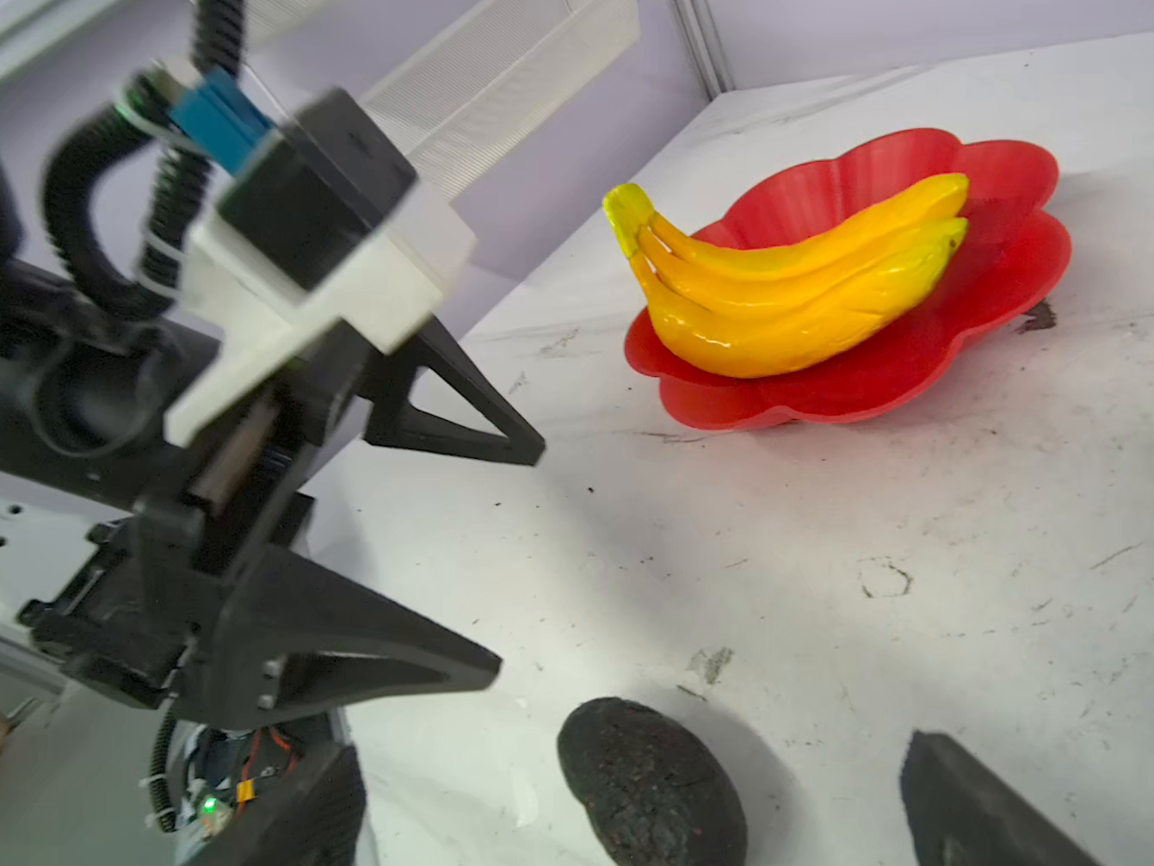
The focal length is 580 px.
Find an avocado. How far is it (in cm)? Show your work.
Location: (656, 791)
Edges: (601, 843), (715, 758)
Size in pixels = sqrt((715 - 601)^2 + (843 - 758)^2) = 142 px
Actual size: about 5.0 cm
Distance = focal length * actual size / size in pixels = 580 * 5.0 / 142 = 20.4 cm
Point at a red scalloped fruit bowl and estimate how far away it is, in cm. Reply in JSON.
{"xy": [1011, 261], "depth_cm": 30.1}
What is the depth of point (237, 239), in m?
0.127
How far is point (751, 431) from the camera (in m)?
0.360
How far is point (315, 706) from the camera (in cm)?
17.7
